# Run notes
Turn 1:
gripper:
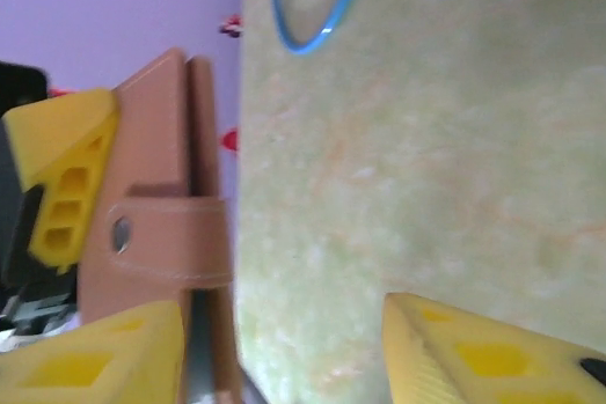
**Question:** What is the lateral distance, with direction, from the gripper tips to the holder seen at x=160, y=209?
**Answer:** 31 mm left, roughly.

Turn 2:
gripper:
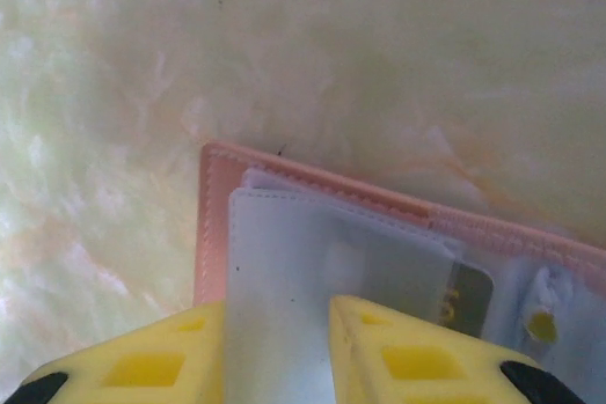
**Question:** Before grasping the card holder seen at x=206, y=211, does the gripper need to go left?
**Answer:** yes

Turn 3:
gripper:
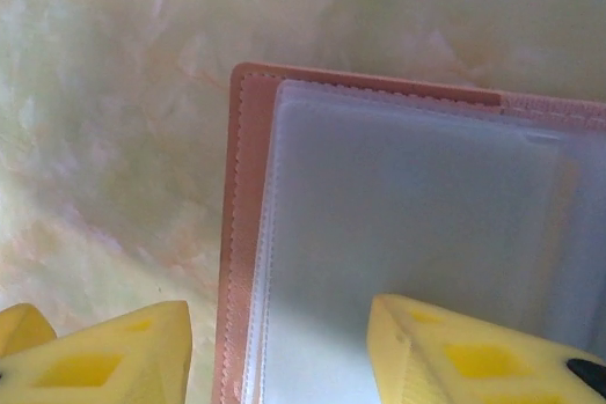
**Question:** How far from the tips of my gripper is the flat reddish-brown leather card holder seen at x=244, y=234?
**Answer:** Approximately 31 mm.

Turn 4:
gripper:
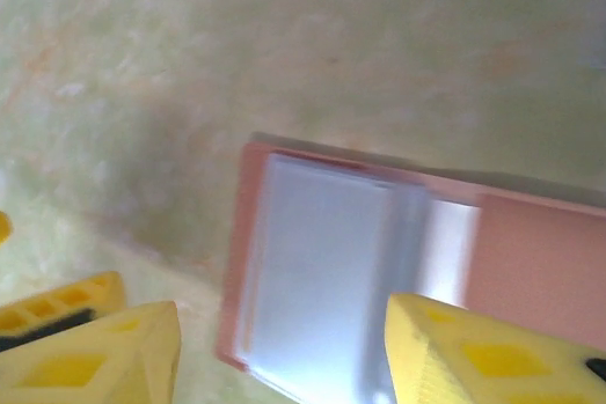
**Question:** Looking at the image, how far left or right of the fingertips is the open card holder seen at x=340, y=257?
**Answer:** 25 mm right or so.

